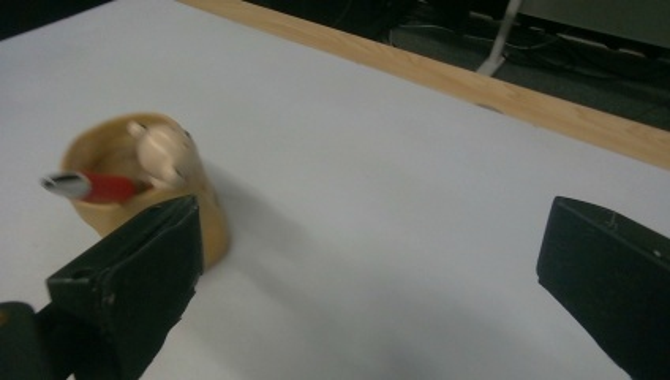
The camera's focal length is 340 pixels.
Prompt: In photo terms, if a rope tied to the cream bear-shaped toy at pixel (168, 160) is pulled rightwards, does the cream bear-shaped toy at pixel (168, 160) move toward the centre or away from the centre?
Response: Toward the centre

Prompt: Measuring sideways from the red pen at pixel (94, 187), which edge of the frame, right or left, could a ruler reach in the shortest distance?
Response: Left

